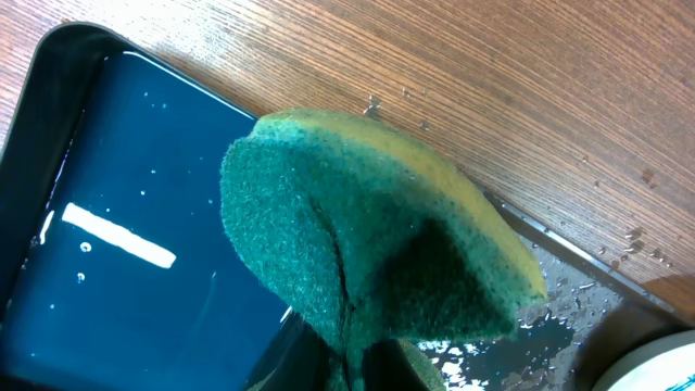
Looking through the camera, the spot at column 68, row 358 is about 0.26 m away.
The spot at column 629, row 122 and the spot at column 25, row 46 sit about 0.37 m from each other.
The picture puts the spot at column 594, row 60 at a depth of 0.22 m.
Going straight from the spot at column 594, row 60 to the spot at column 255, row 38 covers 0.21 m.
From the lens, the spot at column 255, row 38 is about 0.20 m away.
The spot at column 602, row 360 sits 0.30 m from the camera.
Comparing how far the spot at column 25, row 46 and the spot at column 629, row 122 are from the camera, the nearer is the spot at column 25, row 46.
